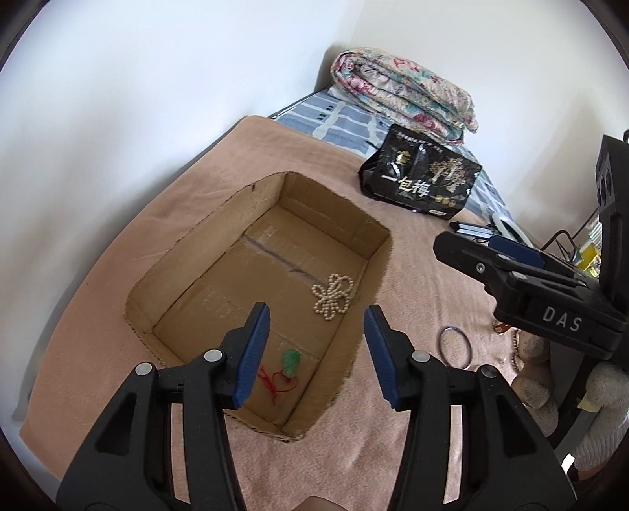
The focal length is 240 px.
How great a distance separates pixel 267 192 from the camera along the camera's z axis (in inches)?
11.83

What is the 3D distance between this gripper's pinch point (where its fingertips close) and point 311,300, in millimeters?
136

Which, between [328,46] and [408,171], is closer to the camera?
[408,171]

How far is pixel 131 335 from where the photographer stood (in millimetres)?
179

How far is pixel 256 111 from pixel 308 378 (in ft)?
1.966

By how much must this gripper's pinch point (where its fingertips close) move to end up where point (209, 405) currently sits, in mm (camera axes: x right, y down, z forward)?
(-29, 9, -78)

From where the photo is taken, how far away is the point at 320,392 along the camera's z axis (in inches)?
6.80

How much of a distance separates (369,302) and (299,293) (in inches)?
3.16

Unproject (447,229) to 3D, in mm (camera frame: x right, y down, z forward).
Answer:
(287, -39, 467)

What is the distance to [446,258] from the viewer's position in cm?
12.7

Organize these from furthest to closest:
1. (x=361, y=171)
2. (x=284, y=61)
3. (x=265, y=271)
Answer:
(x=284, y=61) → (x=361, y=171) → (x=265, y=271)

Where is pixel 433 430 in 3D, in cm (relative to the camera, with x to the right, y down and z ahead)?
(3.0, 4.7, 4.3)

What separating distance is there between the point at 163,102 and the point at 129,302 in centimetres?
26.4

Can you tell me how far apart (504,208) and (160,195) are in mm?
1181

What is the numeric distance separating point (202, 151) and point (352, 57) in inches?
32.66

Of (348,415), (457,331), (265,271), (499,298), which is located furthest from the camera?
(457,331)

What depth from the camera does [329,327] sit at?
251mm

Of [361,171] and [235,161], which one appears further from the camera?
[361,171]

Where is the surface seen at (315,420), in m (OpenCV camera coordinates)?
(0.000, 0.119, 0.136)

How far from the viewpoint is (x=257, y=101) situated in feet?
1.687

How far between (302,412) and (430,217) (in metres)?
0.454

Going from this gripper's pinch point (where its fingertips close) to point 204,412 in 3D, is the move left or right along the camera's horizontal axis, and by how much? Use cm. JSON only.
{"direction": "left", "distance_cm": 3.0}

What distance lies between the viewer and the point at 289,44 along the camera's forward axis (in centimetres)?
48.3

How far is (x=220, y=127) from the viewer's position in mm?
419

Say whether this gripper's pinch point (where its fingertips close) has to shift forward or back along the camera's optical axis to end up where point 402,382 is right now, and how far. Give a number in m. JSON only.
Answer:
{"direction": "back", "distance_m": 0.064}

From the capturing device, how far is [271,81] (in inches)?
20.52

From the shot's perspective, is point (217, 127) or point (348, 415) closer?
point (348, 415)
